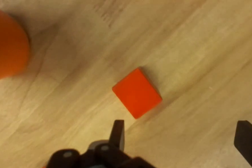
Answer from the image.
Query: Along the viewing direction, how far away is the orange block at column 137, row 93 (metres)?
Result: 0.166 metres
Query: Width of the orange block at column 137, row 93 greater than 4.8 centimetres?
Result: Nope
